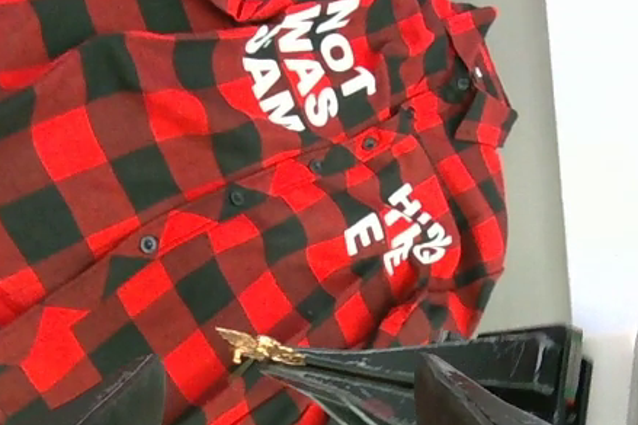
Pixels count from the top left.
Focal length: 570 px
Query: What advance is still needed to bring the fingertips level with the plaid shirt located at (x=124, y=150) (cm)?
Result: 24.5 centimetres
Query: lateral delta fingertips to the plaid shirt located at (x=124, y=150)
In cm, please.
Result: left: 11.2 centimetres
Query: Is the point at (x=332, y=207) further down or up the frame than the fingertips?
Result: up
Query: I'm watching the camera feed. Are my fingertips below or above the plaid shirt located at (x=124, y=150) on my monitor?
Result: below
